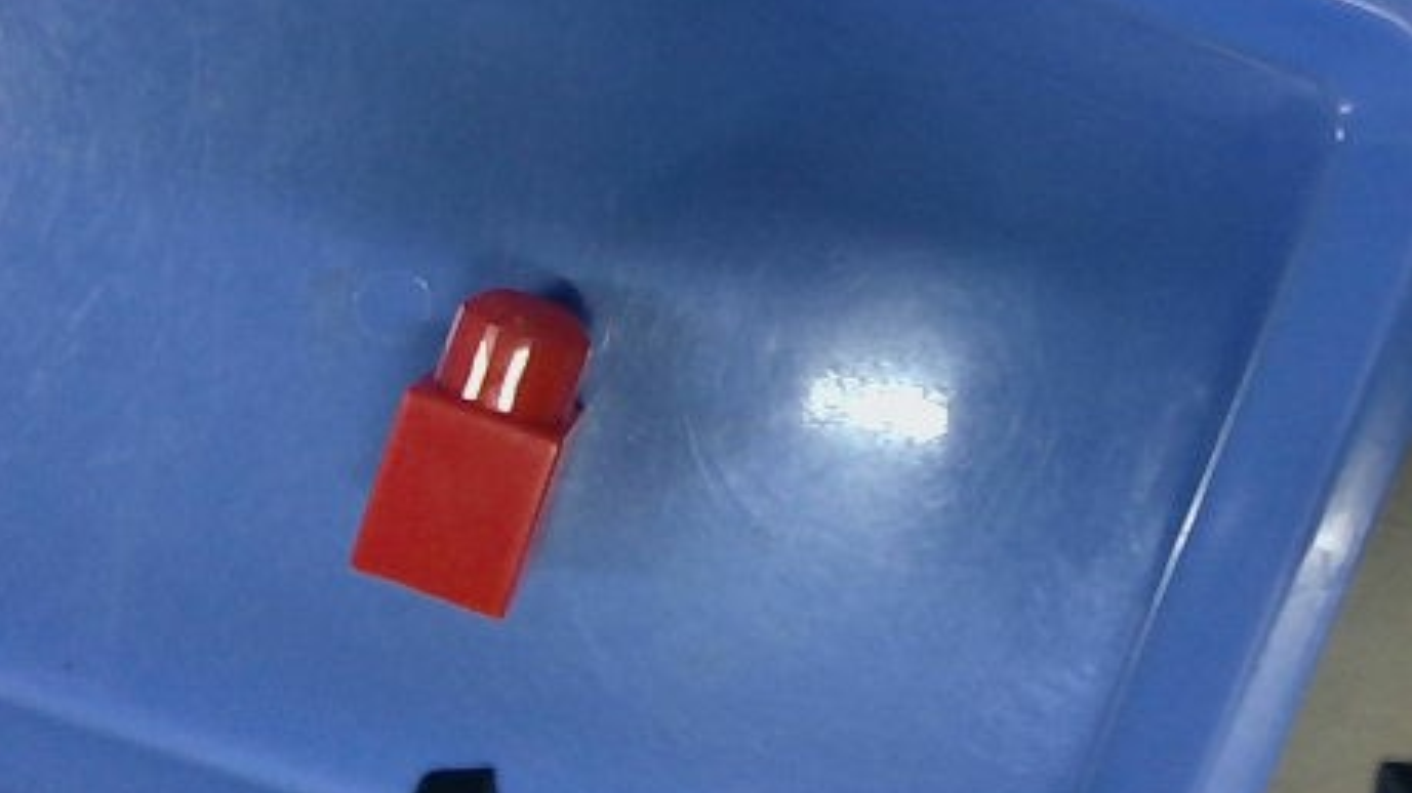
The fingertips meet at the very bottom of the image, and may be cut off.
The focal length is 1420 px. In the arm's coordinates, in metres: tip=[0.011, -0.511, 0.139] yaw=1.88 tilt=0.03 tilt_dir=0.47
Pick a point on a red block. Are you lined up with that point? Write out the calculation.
Red block: pixel (478, 434)
Where the gripper would land: (888, 456)
Gap right in the picture ≈ -0.079 m
Gap up in the picture ≈ 0.014 m
Picture right, in the arm's axes = (cos(yaw), sin(yaw)) = (cos(1.88), sin(1.88)) = (-0.304, 0.953)
Picture up, in the arm's axes = (-sin(yaw), cos(yaw)) = (-0.953, -0.304)
Move = gap right × picture right + gap up × picture up = -0.079 × (-0.304, 0.953) + 0.014 × (-0.953, -0.304) = (0.011, -0.080) m
Goal = tip + move = (0.011, -0.511) + (0.011, -0.080) = (0.022, -0.591) m
Length of the move = √(0.011² + (-0.080)²) = 0.081 m
Lined up (within 0.02 m)? 0.081 ≥ 0.02, so no
